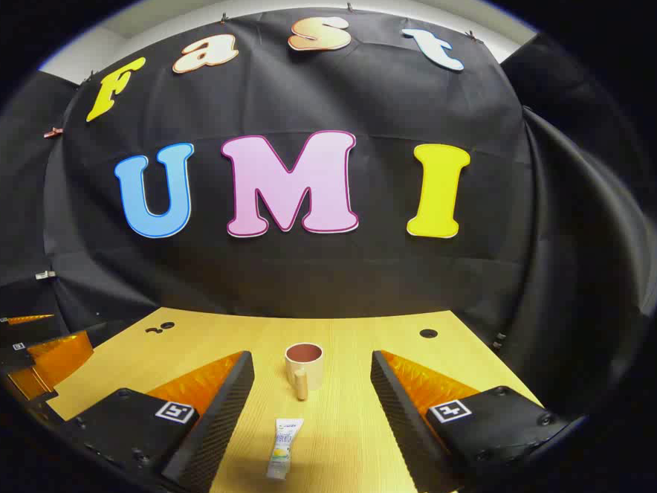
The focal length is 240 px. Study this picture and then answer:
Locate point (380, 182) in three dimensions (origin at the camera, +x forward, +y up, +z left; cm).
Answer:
(61.0, 19.4, -14.1)

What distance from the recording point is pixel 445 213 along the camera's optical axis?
24.91 inches

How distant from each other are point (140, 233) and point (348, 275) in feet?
2.271

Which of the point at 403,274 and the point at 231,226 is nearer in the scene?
the point at 231,226

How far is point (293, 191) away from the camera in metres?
0.605

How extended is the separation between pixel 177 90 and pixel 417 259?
969 millimetres

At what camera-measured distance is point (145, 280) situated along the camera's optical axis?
2.297 feet

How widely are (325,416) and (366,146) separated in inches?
27.62

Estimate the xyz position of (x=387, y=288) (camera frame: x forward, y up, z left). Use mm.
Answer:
(714, -145, -184)

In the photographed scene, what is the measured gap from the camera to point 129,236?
62.5cm

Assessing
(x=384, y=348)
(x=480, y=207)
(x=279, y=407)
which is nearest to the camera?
(x=279, y=407)

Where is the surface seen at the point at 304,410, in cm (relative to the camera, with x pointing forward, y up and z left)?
(34.6, -34.7, 3.8)

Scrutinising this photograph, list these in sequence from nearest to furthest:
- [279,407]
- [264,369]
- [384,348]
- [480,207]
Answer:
[279,407], [264,369], [384,348], [480,207]

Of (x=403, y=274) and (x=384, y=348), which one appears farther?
(x=403, y=274)

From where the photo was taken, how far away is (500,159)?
570mm

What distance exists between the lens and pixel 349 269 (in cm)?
68.9

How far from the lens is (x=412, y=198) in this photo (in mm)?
623

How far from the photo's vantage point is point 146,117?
0.480 metres

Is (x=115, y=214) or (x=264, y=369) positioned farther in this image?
(x=115, y=214)

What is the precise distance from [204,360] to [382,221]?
0.640 m

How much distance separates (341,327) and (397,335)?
172mm

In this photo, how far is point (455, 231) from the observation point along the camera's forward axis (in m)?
0.649

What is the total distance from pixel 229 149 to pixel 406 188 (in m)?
0.499
